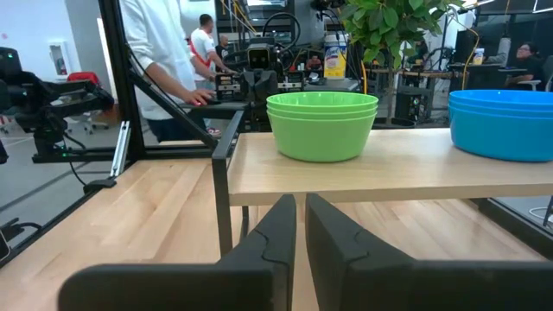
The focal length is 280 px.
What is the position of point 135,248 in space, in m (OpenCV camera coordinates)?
(-0.194, 0.128, 0.389)

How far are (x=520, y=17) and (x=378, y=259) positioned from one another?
5.414 metres

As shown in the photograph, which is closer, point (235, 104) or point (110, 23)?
point (235, 104)

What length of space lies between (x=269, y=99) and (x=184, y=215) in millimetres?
269

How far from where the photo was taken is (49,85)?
732 mm

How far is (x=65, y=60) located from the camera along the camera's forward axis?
4480 millimetres

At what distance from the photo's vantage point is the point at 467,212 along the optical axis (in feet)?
1.532

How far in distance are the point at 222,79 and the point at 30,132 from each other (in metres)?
0.556

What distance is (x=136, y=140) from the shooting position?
0.732 m

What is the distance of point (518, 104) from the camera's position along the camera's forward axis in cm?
25.5

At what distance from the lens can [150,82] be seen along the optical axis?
709 millimetres

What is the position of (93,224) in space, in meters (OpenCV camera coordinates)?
(-0.293, 0.109, 0.452)

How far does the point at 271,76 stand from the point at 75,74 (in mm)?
5207

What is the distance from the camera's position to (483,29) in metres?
3.941

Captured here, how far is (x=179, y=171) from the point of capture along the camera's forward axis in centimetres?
65.9

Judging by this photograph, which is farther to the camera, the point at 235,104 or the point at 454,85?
the point at 454,85

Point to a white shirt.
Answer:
(160, 60)

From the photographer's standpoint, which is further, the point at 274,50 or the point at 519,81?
the point at 519,81
